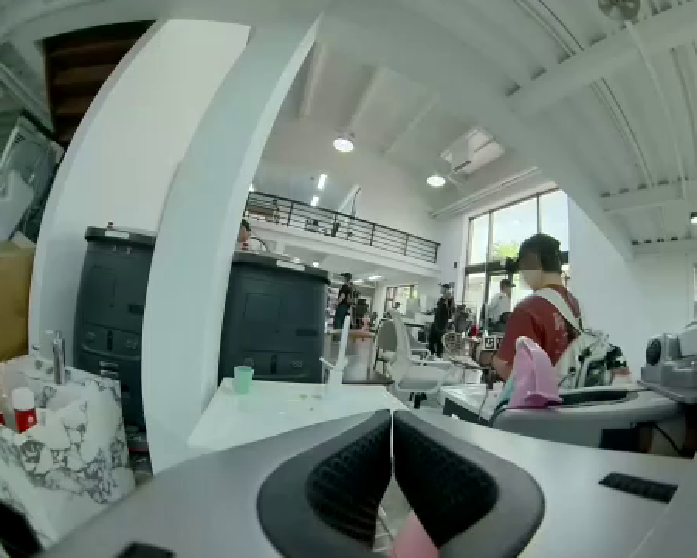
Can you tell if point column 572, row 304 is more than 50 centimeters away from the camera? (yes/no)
yes
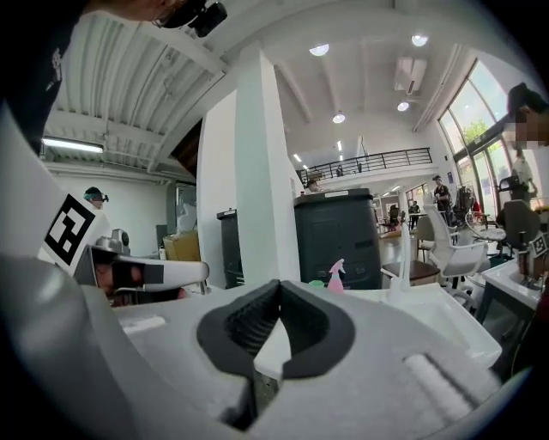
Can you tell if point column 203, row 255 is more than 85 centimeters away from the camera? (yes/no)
yes
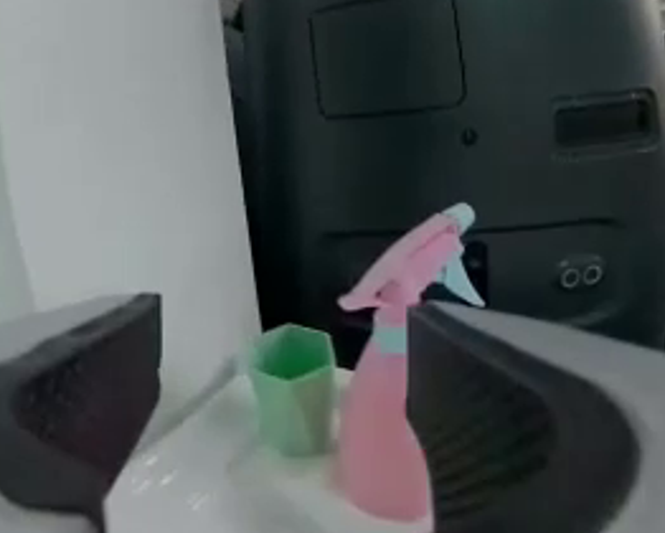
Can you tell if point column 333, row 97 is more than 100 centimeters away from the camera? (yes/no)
no
